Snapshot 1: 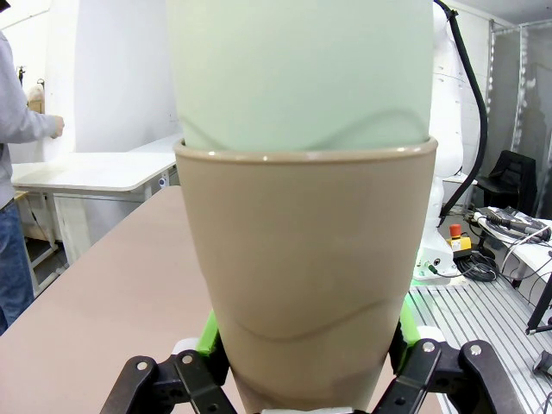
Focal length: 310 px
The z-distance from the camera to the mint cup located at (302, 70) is 5.8 centimeters.
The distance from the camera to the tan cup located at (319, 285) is 7.4 centimeters.
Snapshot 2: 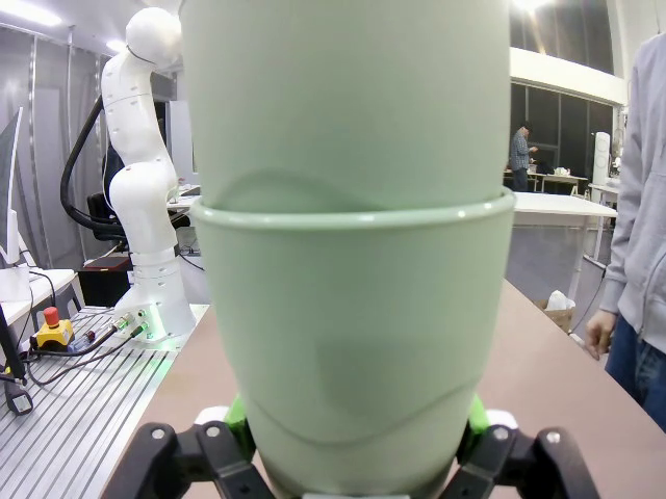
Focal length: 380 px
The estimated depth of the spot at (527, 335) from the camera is 52.8 centimeters.
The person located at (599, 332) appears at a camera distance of 66.3 centimeters.
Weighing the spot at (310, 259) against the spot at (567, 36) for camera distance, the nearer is the spot at (310, 259).
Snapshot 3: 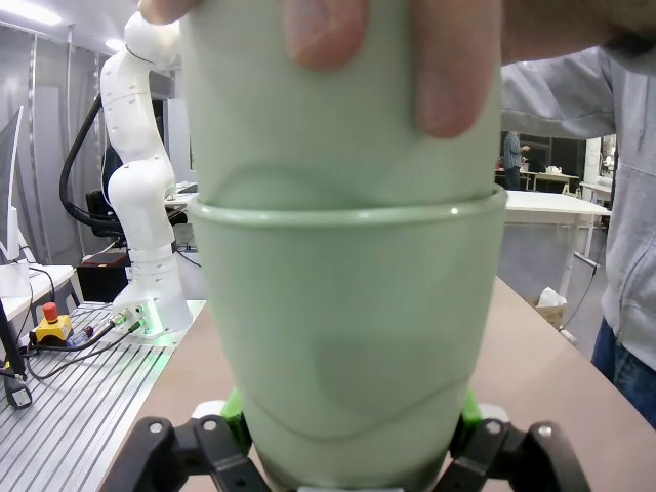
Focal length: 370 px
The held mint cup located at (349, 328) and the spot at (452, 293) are 2.0 centimeters apart.
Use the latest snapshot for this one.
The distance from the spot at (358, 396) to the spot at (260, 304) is 2.7 centimeters.
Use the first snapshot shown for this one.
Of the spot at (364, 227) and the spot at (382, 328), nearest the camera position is the spot at (364, 227).
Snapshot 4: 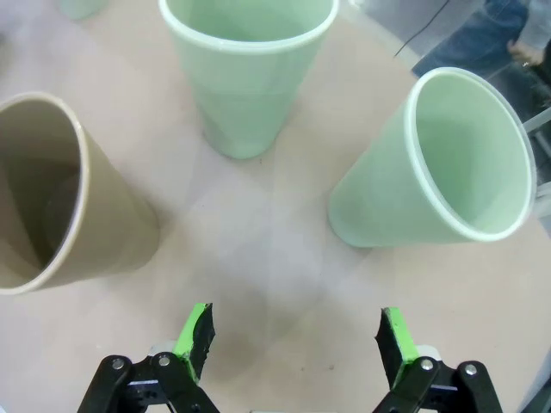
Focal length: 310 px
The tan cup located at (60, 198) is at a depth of 24.0 centimeters.
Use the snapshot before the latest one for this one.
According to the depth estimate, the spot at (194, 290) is 236.5 centimeters from the camera.
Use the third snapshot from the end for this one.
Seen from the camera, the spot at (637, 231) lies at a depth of 52.8 centimeters.
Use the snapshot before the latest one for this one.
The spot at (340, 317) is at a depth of 6.4 centimeters.
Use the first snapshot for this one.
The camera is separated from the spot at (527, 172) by 206.6 centimeters.
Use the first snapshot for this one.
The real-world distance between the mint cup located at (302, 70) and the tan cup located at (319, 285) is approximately 4.9 centimeters.
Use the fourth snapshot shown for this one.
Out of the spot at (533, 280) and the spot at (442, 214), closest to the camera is the spot at (442, 214).
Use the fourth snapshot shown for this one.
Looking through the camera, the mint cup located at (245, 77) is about 13.1 centimeters away.
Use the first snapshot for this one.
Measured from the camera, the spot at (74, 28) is 132.7 centimeters away.
